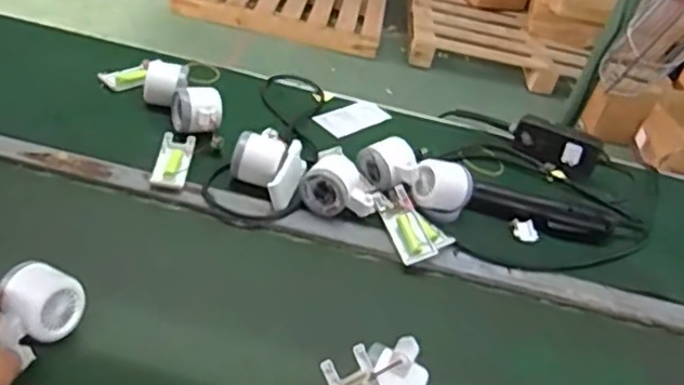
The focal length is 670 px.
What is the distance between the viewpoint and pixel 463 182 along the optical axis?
0.829 metres

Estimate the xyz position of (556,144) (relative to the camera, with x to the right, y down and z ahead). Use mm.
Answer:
(302, -70, 994)

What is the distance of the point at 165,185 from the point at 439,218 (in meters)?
0.335

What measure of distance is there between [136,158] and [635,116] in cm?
232.9

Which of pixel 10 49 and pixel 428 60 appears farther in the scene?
pixel 428 60

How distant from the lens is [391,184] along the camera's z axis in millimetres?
836

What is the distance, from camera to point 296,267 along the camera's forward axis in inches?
28.75

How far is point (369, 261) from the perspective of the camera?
0.769 m

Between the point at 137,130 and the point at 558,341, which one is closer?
the point at 558,341

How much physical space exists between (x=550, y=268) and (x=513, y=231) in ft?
0.205

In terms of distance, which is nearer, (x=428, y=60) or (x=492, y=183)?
(x=492, y=183)

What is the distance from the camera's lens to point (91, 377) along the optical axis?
561mm

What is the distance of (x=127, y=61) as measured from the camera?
96.0cm

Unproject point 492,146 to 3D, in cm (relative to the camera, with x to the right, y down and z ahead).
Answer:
(21.8, -6.9, 101.8)

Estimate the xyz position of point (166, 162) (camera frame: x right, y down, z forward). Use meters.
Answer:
(-0.213, -0.036, 0.786)

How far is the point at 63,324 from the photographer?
56.5 centimetres

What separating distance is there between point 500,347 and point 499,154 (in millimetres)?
367

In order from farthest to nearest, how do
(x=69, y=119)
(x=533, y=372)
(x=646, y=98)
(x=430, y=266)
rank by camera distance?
(x=646, y=98), (x=69, y=119), (x=430, y=266), (x=533, y=372)

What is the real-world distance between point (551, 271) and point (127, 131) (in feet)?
1.824

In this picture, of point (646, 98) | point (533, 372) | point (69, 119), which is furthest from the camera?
point (646, 98)

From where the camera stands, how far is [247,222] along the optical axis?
2.525 feet

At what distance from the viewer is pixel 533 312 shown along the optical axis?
76.7 centimetres

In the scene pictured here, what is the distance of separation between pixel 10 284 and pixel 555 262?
0.603 metres
